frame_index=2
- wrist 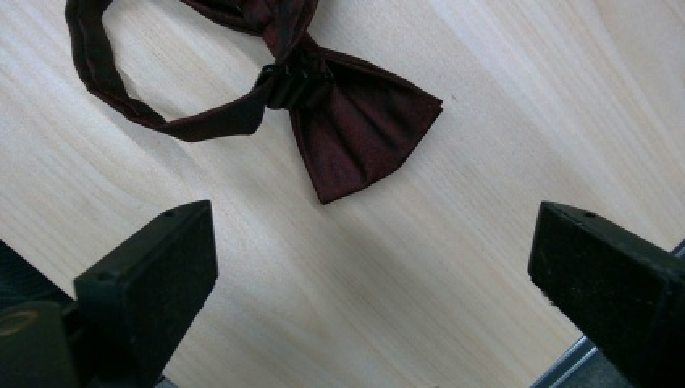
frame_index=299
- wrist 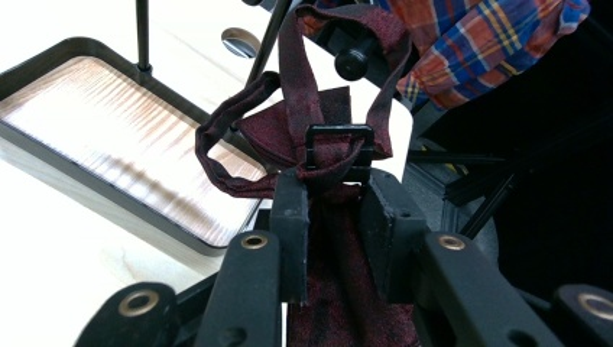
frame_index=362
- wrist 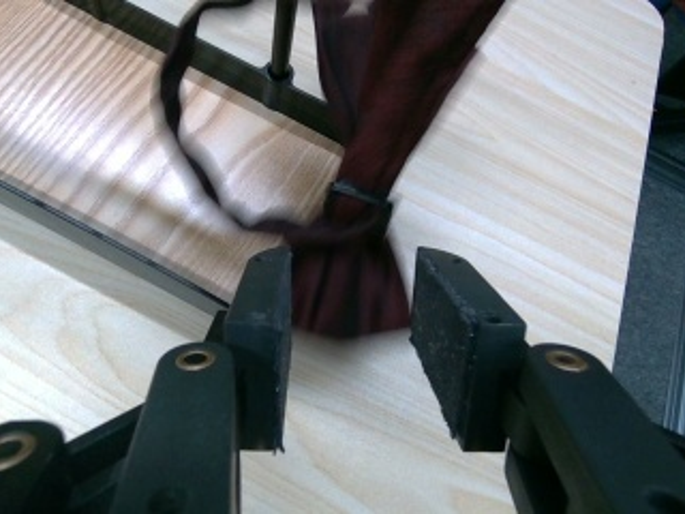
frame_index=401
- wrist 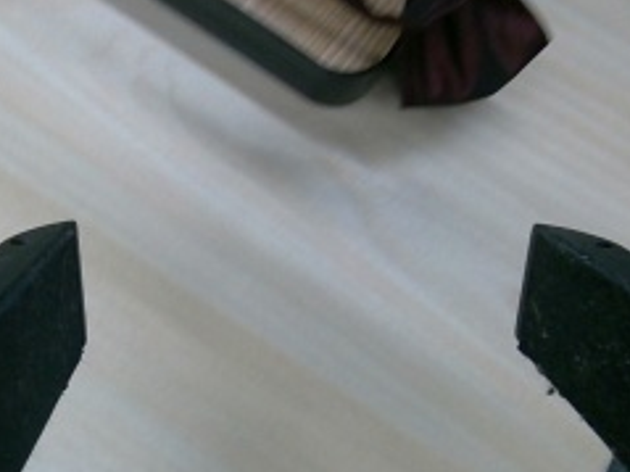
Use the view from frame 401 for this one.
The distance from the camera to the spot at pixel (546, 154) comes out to 239 millimeters.
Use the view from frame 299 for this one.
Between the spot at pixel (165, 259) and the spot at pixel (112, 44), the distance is 212 millimeters.
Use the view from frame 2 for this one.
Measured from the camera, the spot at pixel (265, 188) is 145 millimeters away.
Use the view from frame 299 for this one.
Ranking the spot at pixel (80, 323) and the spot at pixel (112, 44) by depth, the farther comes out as the spot at pixel (112, 44).
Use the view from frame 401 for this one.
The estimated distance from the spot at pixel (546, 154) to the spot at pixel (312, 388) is 132 millimeters.
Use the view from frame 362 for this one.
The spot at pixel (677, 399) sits 960 millimeters from the camera.
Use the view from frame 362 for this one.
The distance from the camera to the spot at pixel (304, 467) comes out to 175 millimeters.
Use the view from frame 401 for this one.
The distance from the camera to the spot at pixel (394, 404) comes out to 208 millimeters.
